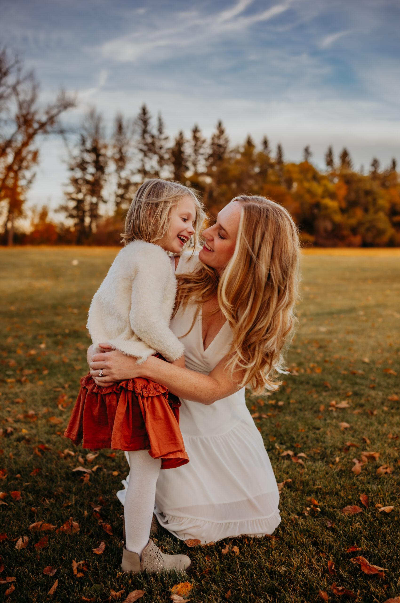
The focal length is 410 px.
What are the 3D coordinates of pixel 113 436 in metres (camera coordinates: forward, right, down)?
(2.06, -0.43, 0.67)

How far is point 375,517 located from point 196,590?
1446 mm

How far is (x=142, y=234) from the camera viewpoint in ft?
7.65

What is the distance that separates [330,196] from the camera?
44812 millimetres

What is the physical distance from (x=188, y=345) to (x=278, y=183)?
44.5 meters

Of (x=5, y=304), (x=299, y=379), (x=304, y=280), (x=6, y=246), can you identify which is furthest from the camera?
(x=6, y=246)

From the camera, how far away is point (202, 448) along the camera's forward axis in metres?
2.59

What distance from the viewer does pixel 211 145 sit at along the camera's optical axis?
56.9 metres

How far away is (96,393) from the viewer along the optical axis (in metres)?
2.29

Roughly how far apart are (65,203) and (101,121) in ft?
30.3

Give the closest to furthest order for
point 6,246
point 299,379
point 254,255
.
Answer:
1. point 254,255
2. point 299,379
3. point 6,246

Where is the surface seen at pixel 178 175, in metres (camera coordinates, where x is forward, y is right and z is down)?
(44.53, -2.36, -13.56)

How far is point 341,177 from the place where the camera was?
4622cm

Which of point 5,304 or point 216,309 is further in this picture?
point 5,304

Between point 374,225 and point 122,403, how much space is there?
4684cm

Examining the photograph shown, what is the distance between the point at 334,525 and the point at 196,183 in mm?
39287

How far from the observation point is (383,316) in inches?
458

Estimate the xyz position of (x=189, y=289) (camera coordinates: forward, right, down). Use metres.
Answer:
(2.45, -0.06, -0.07)

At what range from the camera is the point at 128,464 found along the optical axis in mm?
3770

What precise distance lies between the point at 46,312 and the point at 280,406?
337 inches

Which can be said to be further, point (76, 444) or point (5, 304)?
point (5, 304)

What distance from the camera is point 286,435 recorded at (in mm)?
4367

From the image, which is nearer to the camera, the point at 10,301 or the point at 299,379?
the point at 299,379
